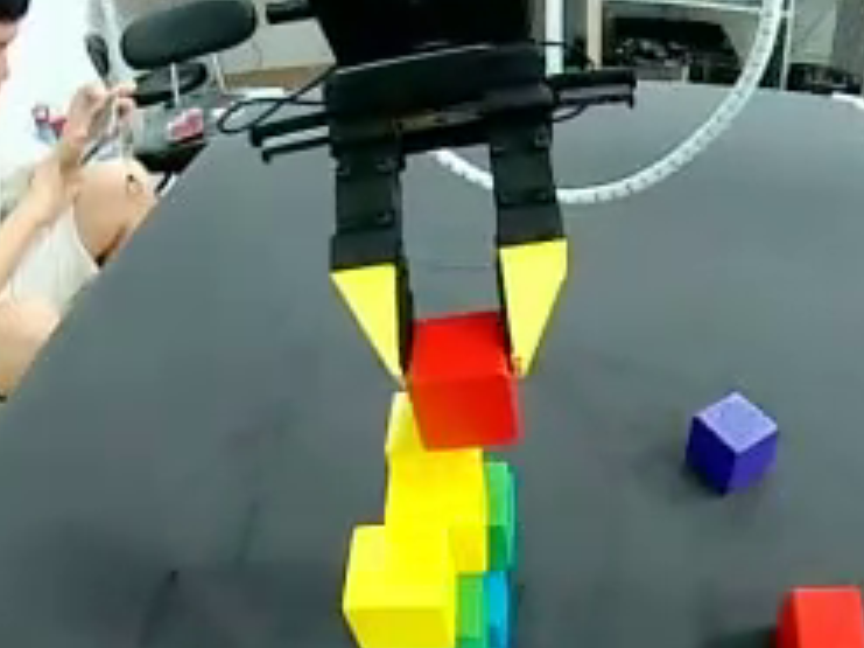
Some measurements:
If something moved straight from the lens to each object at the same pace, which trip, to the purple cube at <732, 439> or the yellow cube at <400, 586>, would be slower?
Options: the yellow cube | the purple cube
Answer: the purple cube
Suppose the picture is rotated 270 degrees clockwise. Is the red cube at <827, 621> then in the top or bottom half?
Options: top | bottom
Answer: top
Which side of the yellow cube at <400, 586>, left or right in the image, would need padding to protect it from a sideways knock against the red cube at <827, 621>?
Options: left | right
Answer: right
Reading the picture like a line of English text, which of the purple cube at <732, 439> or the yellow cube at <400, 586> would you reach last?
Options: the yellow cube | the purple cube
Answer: the purple cube
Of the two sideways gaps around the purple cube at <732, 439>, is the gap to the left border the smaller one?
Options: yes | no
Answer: no
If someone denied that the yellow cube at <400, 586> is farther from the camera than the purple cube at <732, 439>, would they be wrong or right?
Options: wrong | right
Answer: right
